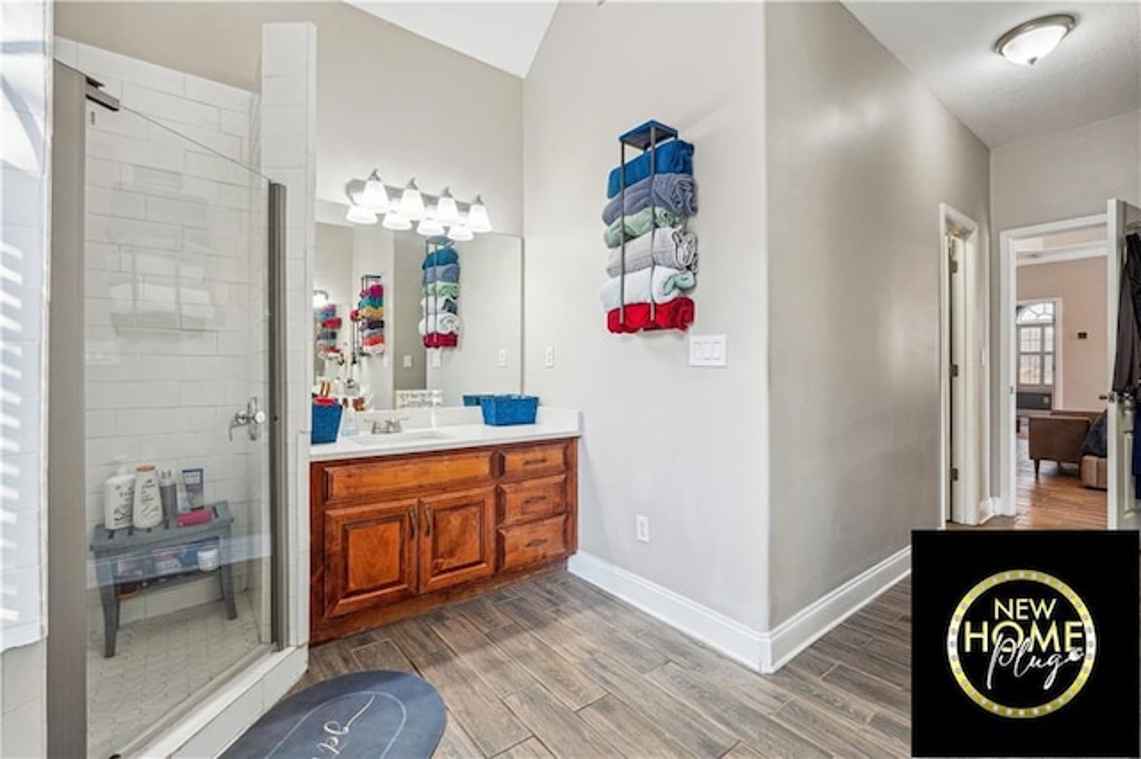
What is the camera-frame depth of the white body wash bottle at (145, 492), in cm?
173.9
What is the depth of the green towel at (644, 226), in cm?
228.3
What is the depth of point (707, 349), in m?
2.17
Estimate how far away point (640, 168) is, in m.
2.20
